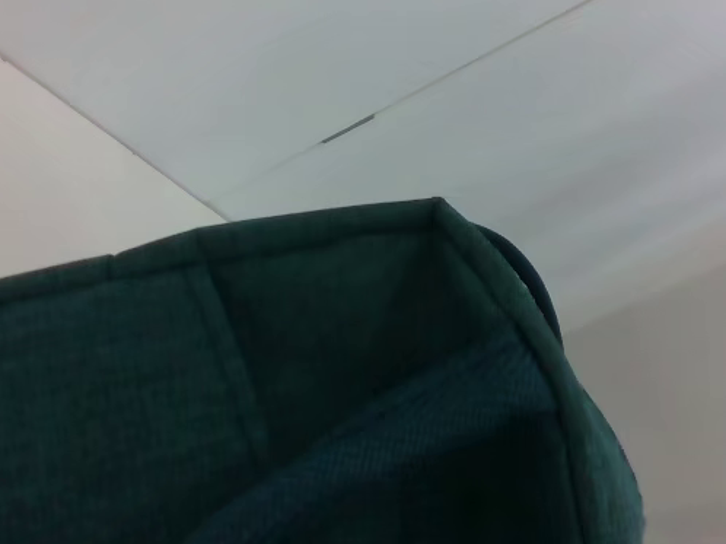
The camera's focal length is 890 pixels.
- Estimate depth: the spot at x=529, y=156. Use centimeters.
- 80.8 centimeters
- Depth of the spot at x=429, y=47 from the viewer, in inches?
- 23.1 inches
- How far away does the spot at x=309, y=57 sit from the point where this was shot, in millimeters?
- 545 millimeters
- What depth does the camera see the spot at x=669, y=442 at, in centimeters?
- 155.9 centimeters
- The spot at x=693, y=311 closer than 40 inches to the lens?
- nope
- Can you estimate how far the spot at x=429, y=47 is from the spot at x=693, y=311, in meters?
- 1.139 meters
